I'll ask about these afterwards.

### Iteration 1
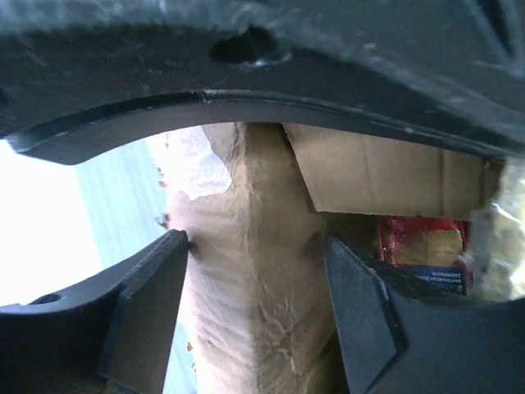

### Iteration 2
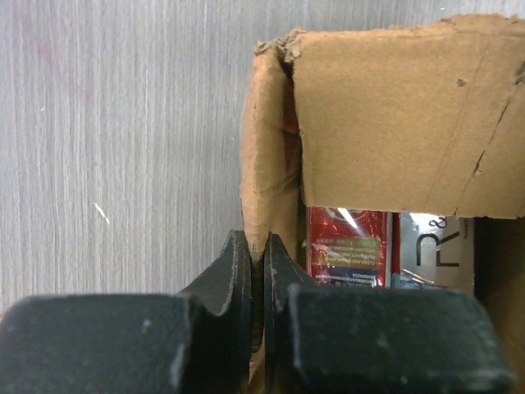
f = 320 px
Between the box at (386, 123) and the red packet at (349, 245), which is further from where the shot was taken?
I'd go with the red packet.
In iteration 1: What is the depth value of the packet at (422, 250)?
The camera is 209 mm from the packet at (422, 250).
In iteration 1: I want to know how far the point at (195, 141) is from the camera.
Around 133 mm.
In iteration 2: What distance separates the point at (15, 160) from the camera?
The camera is 312 mm from the point at (15, 160).
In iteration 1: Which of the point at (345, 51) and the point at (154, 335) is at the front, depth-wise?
It looks like the point at (345, 51) is nearer.
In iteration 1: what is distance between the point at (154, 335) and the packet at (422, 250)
~176 mm
